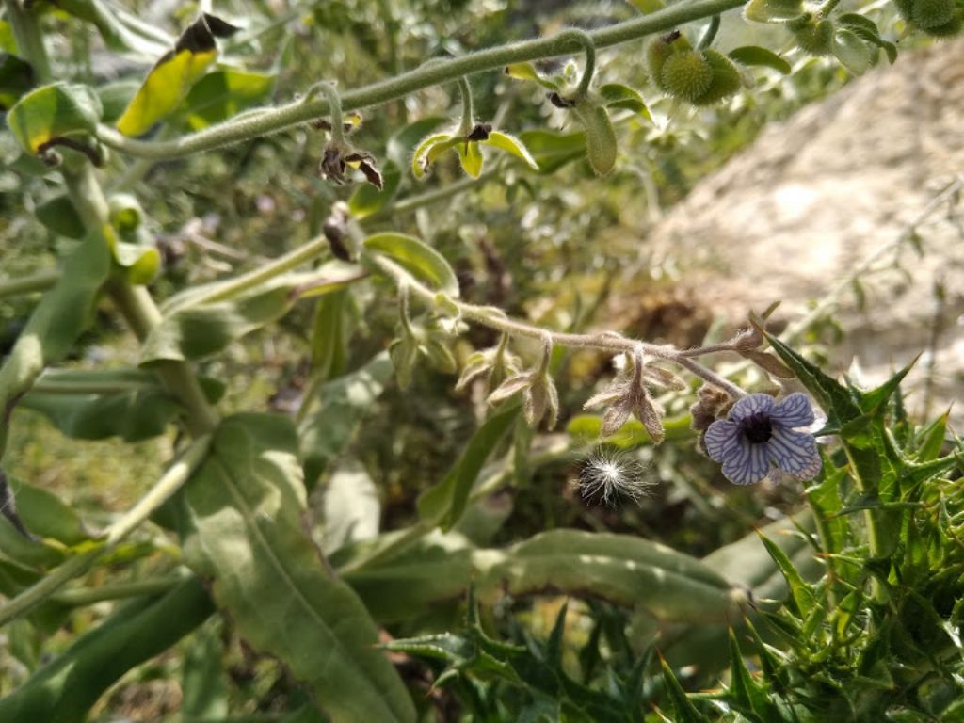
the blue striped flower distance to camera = 112 mm
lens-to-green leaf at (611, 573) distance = 146 mm
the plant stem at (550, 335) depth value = 122 mm
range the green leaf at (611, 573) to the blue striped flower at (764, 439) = 39 mm
